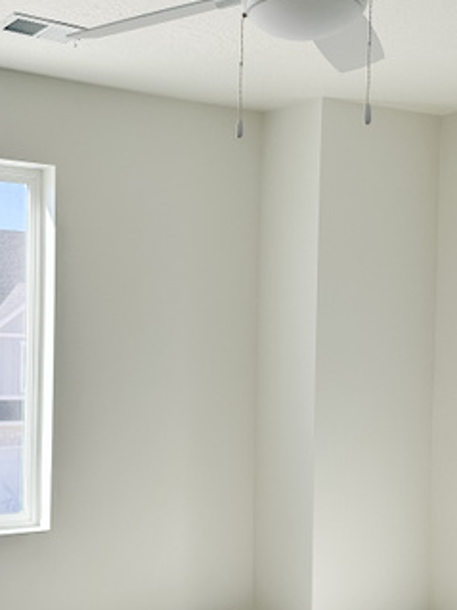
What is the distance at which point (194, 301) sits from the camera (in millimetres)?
4536

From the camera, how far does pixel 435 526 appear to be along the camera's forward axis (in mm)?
4769

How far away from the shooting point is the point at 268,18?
2192 millimetres

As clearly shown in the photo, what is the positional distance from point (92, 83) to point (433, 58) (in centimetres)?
137

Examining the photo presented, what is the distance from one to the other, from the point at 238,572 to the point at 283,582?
24 centimetres

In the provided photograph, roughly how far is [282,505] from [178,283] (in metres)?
1.10

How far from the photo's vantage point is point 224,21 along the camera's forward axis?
340 cm

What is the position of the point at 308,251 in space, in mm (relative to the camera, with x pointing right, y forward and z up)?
(346, 4481, 229)

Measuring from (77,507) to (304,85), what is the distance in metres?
1.98

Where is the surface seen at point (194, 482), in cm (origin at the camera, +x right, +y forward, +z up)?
(-16, 451, -80)

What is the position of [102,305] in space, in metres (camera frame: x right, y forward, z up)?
(-0.53, 4.25, 0.00)

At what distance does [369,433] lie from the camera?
4.57 m

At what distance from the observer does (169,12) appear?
2366mm

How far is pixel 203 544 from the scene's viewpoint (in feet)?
14.9

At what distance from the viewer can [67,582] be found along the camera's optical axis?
13.5 ft

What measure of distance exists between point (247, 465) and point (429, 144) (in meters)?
1.71

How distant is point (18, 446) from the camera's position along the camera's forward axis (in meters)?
4.13

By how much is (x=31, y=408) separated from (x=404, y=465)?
68.4 inches
